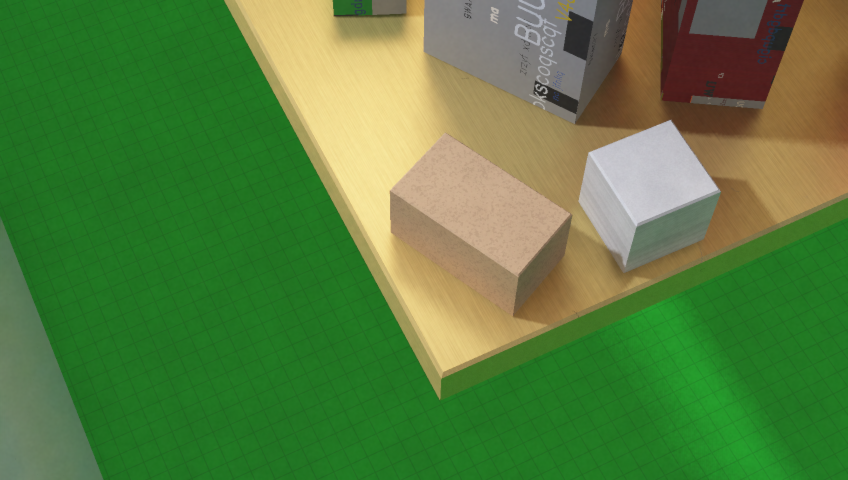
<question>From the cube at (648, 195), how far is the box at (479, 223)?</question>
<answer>3.2 inches</answer>
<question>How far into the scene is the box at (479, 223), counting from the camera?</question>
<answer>25.6 inches</answer>
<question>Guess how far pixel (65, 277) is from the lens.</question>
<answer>63.2 inches</answer>
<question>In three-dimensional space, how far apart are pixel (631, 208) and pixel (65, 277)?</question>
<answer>43.0 inches</answer>
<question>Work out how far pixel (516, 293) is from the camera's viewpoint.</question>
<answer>25.6 inches</answer>
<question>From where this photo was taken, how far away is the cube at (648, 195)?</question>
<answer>25.7 inches</answer>
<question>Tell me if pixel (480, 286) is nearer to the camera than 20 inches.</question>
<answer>no</answer>
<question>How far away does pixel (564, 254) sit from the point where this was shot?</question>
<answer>27.0 inches</answer>
